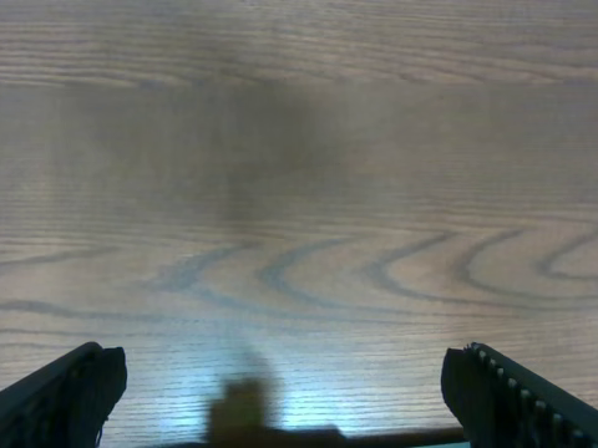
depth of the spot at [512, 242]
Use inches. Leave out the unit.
17.9
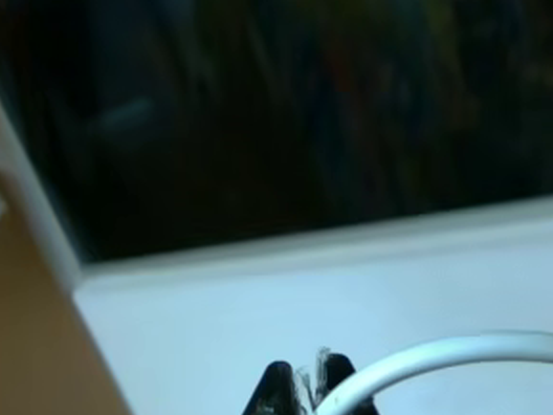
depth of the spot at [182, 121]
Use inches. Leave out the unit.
41.2
